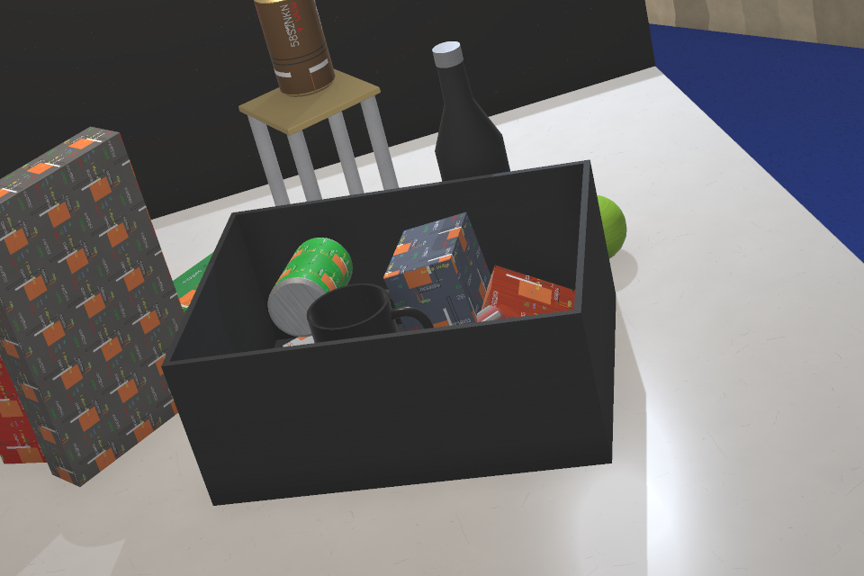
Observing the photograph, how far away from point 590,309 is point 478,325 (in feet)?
0.40

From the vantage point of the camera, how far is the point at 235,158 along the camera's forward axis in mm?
2184

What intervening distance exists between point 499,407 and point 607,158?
64.7 centimetres

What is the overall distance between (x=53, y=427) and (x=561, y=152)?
791 millimetres

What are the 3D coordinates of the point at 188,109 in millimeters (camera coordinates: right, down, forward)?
(-334, -245, 2136)

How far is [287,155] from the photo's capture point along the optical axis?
2199 mm

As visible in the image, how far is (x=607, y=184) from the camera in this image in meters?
1.95

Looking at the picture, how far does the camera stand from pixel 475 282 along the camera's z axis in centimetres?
157.7

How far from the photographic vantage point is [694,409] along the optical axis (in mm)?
1509

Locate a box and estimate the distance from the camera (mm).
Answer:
(85, 304), 1591 mm

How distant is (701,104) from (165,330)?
2.63m

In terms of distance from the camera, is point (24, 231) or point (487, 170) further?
point (487, 170)

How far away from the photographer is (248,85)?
7.023 feet

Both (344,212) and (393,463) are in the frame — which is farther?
(344,212)

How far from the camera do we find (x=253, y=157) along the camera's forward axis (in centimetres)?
219.0

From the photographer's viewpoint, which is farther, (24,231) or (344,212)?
(344,212)

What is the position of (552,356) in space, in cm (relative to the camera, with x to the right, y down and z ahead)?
(10.9, 6.2, 141.0)

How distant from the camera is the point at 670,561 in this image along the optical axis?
1.33 meters
